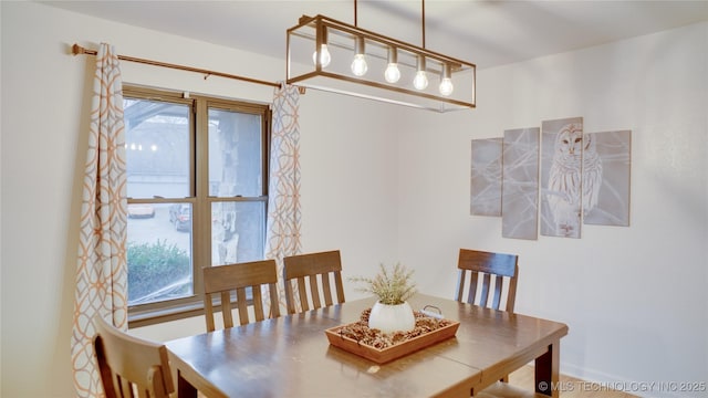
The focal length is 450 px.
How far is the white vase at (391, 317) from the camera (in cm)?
185.9
